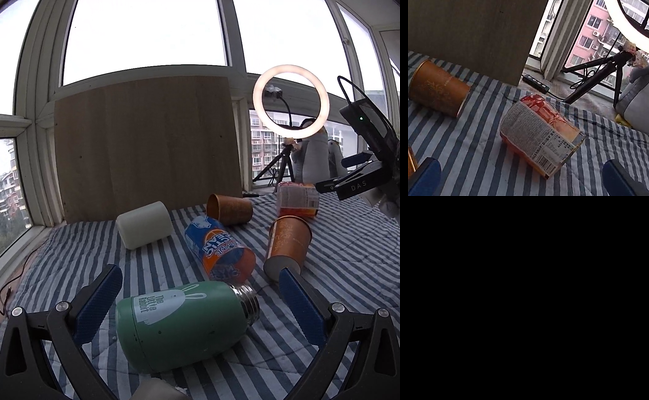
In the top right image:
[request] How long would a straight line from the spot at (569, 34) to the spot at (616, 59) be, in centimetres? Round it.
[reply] roughly 13cm
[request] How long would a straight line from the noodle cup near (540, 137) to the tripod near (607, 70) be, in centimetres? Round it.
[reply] roughly 26cm
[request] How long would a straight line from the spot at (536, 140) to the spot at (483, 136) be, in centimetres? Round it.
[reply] roughly 10cm
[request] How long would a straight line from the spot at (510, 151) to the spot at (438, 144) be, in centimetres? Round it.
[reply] roughly 11cm
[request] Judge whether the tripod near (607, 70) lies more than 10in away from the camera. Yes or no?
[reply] Yes
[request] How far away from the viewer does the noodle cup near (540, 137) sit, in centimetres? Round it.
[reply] The camera is 23cm from the noodle cup near (540, 137).
